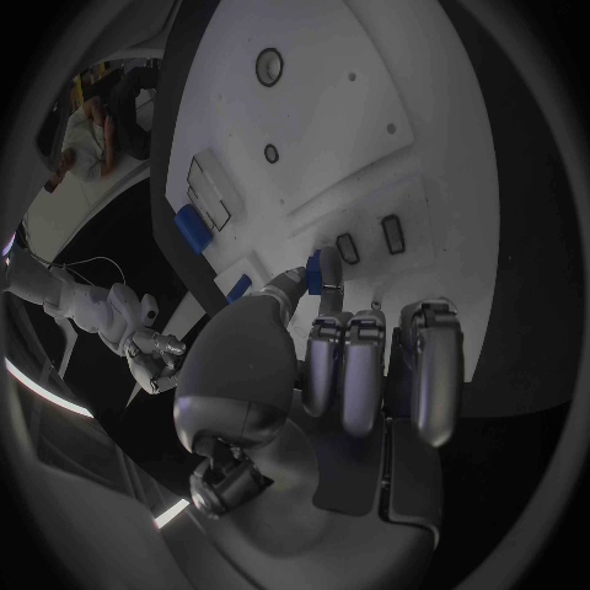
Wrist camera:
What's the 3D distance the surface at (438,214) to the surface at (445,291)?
2.1 in
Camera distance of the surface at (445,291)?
4.1 in
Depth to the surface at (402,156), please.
2.9 in
